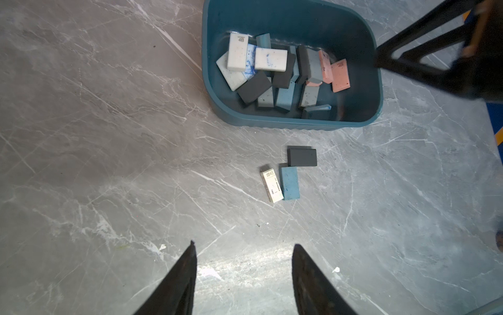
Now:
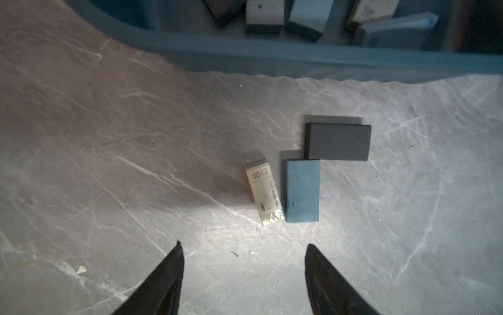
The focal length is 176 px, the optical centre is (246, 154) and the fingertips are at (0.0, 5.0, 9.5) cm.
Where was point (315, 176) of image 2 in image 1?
[295, 175]
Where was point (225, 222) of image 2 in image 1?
[251, 205]
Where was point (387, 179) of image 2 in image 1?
[328, 176]
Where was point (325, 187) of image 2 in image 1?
[300, 181]
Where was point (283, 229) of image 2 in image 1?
[282, 207]
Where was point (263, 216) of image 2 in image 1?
[272, 198]
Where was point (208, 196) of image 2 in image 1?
[241, 190]
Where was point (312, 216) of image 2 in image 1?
[296, 195]
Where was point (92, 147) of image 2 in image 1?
[177, 166]
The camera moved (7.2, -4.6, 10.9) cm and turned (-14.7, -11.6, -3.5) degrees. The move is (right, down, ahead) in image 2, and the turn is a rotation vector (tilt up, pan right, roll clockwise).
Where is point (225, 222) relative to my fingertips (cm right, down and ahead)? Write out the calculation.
Match in image 1: (251, 205)
Lens distortion: small
With the camera's turn undone = (251, 205) rotated by (14.7, 11.6, 3.5) degrees = (285, 160)
Disparity in y = 160 - 222 = -62 px
Pixels from centre = 160 - 154 = 6 px
Depth = (focal length * move down - pixels from centre * move ahead) / disparity = (176 * (-4.6) - 6 * 10.9) / (-62) = (-809.6 - 65.4) / (-62) = -875 / (-62) = 14.1 cm
Right of the camera ~ -1.6 cm
Down from the camera ~ 5.1 cm
From the fingertips = (right, down, depth) - fingertips = (-1.6, 5.1, 14.1) - (0.0, 5.0, 9.5) = (-1.6, 0.1, 4.6) cm
If I closed now, would that point be between the fingertips? no
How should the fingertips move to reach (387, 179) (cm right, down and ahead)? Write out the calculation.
Match in image 1: (328, 176)
Lens distortion: small
With the camera's turn undone = (328, 176) rotated by (14.7, 11.6, 3.5) degrees = (376, 137)
Disparity in y = 137 - 179 = -42 px
Pixels from centre = 137 - 154 = -17 px
Depth = (focal length * move down - pixels from centre * move ahead) / disparity = (176 * (-4.6) - (-17) * 10.9) / (-42) = (-809.6 - (-185.3)) / (-42) = -624.3 / (-42) = 14.9 cm
Right of the camera = (x - centre x) * depth / focal length = (387 - 246) * 14.9 / 176 = 11.9 cm
Down from the camera = (y - centre y) * depth / focal length = (179 - 154) * 14.9 / 176 = 2.1 cm
From the fingertips = (right, down, depth) - fingertips = (11.9, 2.1, 14.9) - (0.0, 5.0, 9.5) = (11.9, -2.9, 5.4) cm
If I closed now, would that point be between the fingertips? no
